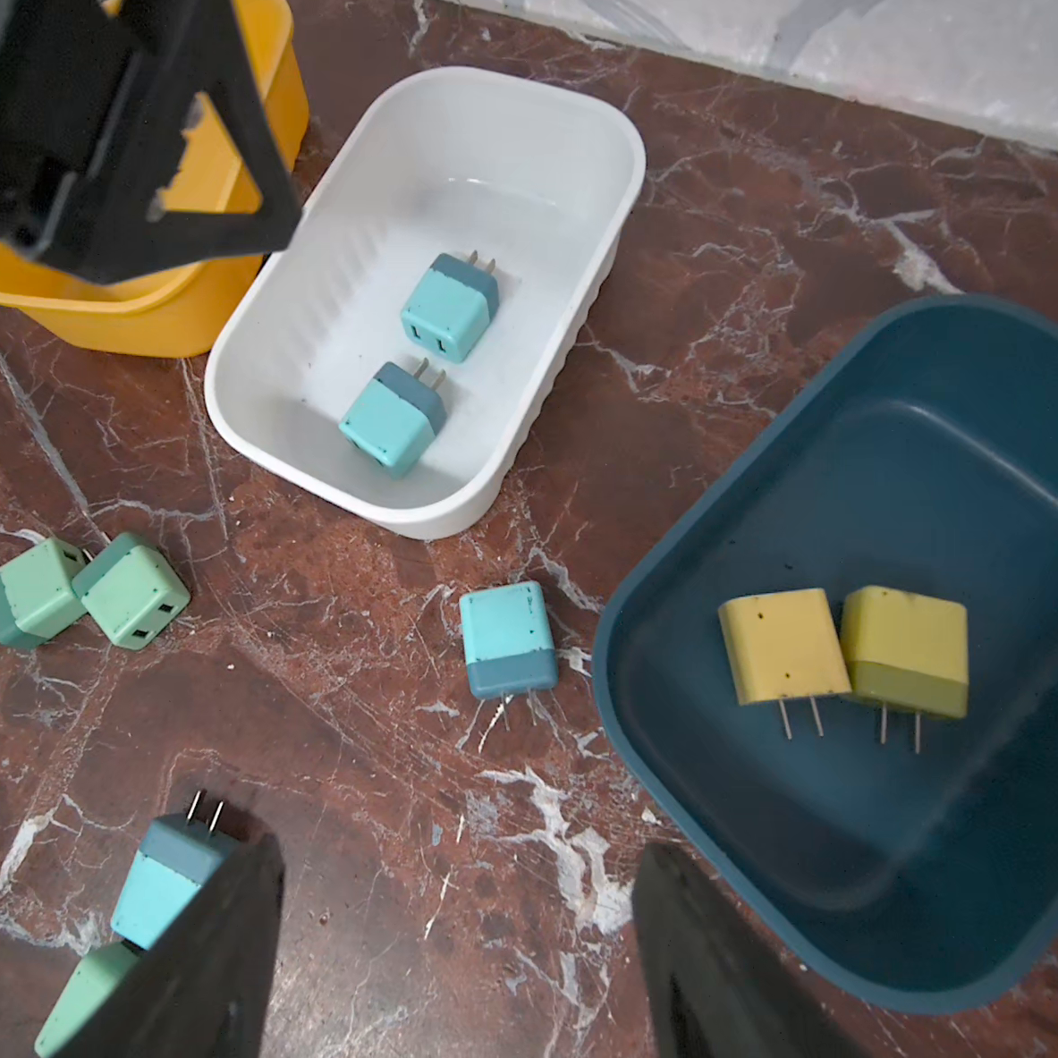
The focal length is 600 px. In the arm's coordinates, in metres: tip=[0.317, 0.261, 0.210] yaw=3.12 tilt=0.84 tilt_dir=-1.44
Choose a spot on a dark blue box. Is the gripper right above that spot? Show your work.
Dark blue box: at (712, 756)
Spot straight below the gripper: (525, 804)
Error right in the picture: about 0.085 m
Error up in the picture: about 0.020 m
Picture right, in the arm's axes = (cos(yaw), sin(yaw)) = (cos(3.12), sin(3.12)) = (-1.000, 0.022)
Picture up, in the arm's axes = (-sin(yaw), cos(yaw)) = (-0.022, -1.000)
Move = error right * picture right + error up * picture up = 0.085 * (-1.000, 0.022) + 0.020 * (-0.022, -1.000) = (-0.085, -0.018) m
Goal = tip + move = (0.317, 0.261) + (-0.085, -0.018) = (0.232, 0.243) m
Distance to move = sqrt((-0.085)^2 + (-0.018)^2) = 0.087 m
Lined up (within 0.02 m)? 0.087 >= 0.02, so no
